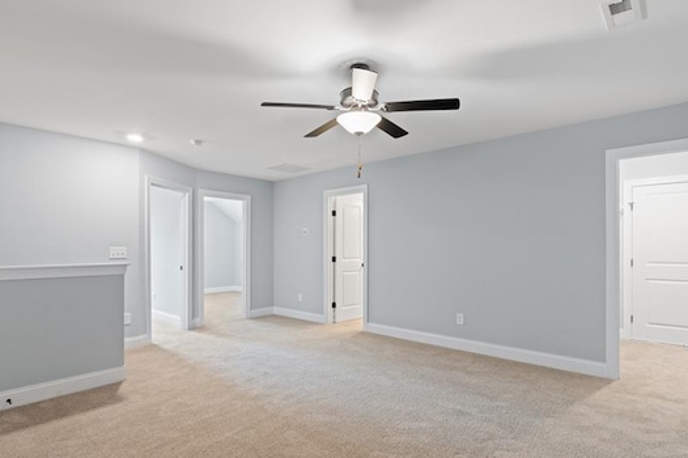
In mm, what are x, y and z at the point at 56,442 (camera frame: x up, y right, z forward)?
(-1351, -1810, 2409)

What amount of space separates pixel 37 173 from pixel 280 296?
392 cm

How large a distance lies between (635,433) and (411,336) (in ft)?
9.02

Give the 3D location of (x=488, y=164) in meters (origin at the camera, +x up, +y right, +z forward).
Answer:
(0.73, 1.66, 4.50)

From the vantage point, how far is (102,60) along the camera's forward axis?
8.48ft

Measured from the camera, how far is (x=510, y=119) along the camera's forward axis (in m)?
3.77

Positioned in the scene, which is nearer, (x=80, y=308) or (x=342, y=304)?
(x=80, y=308)

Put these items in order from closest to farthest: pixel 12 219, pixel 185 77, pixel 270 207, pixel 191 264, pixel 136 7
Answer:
pixel 136 7
pixel 185 77
pixel 12 219
pixel 191 264
pixel 270 207

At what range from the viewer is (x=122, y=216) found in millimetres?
4701

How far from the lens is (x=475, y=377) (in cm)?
363

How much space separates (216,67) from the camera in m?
2.69

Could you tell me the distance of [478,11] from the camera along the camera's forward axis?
6.67 ft

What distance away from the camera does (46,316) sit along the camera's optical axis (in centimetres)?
313

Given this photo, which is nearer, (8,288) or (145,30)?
(145,30)

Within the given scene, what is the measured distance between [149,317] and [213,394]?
2.24 m

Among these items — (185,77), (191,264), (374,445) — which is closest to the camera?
(374,445)

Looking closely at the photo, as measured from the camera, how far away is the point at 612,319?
3601 millimetres

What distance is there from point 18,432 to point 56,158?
2827 millimetres

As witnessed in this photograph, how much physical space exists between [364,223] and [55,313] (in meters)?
3.72

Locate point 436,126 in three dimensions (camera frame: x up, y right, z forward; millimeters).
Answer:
(1024, 927, 3963)

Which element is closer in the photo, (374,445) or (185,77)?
(374,445)

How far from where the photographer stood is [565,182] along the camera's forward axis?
394 centimetres

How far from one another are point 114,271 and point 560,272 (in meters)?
4.29
